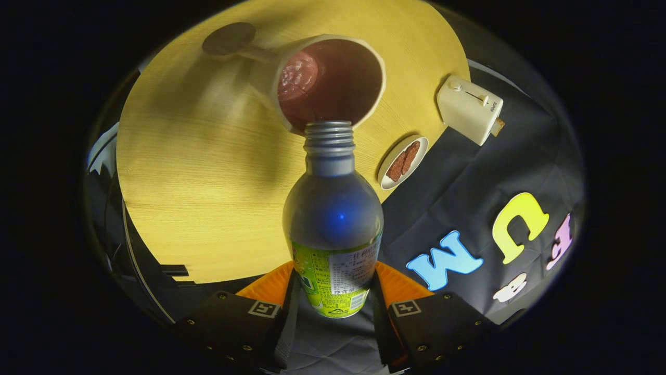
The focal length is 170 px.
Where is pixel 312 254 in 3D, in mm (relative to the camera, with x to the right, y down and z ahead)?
(-13, 38, 87)

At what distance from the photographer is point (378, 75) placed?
0.356 ft

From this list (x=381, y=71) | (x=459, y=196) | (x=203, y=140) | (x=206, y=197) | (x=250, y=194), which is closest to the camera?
(x=381, y=71)

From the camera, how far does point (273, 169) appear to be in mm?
268

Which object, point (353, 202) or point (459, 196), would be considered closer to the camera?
point (353, 202)

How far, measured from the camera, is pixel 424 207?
2.155 feet

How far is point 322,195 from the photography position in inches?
3.28

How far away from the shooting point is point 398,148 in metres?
0.401

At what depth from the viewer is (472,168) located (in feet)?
1.740

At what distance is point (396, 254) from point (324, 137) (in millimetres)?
784

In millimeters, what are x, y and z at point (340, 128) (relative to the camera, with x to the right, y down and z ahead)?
(2, -38, 81)

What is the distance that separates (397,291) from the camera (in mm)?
90

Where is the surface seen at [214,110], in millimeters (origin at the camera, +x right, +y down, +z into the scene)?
(-153, -120, 144)

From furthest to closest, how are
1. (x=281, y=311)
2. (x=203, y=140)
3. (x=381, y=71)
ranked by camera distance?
(x=203, y=140) > (x=381, y=71) > (x=281, y=311)

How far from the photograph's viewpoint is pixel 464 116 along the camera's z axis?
306 mm

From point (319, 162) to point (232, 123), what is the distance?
178 mm

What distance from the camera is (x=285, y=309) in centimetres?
7.3

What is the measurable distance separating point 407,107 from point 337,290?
0.406 meters

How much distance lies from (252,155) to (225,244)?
27.6cm

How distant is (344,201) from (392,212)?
70.8 centimetres

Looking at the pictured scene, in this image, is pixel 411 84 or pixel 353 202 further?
pixel 411 84

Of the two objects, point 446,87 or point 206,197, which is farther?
point 446,87

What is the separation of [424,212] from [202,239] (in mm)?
773
